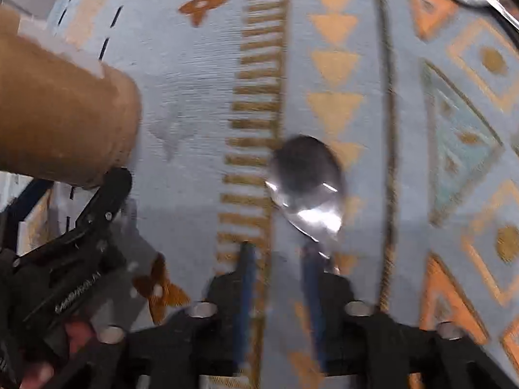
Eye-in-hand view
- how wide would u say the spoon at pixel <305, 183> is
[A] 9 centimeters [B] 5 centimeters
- [B] 5 centimeters
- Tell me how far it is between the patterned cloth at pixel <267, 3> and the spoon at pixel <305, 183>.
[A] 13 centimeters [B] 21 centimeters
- [A] 13 centimeters
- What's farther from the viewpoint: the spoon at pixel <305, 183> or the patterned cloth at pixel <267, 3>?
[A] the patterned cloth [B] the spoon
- [A] the patterned cloth
